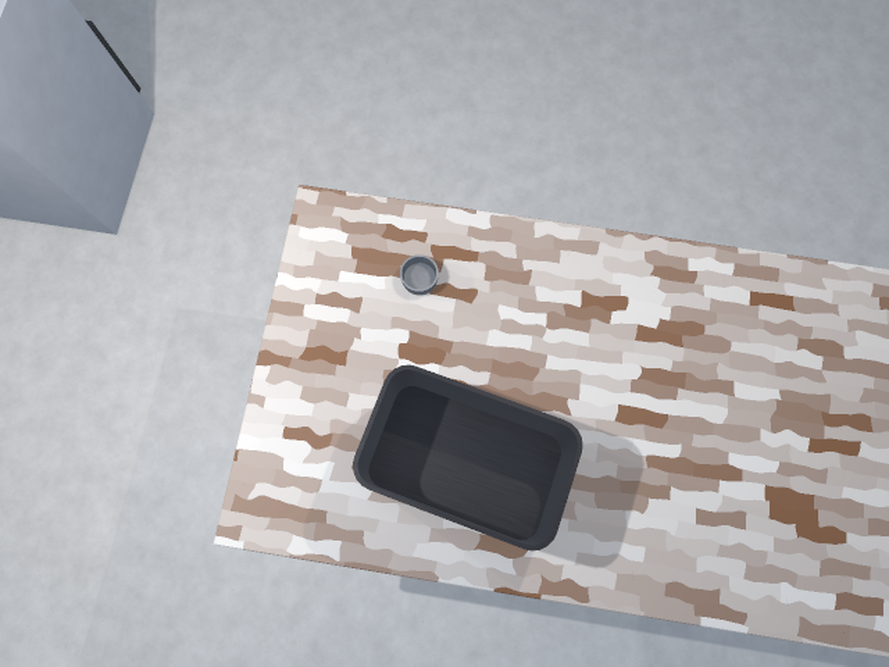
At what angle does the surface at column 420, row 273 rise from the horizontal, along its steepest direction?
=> 0 deg
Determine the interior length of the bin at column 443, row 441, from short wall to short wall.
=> 29.8 centimetres
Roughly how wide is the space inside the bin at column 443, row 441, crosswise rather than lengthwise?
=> 18.1 centimetres
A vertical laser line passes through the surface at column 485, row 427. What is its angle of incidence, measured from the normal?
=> 0 deg
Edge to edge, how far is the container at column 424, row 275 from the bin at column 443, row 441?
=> 15.9 centimetres
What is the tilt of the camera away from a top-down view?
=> 15 deg
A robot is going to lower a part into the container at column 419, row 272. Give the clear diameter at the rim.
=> 6.2 centimetres
